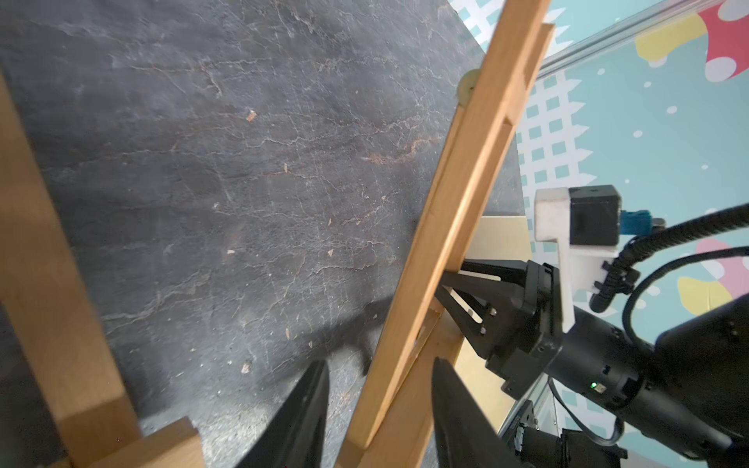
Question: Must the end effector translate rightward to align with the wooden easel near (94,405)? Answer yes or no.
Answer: no

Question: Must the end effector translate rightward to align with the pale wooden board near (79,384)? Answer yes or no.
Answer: no

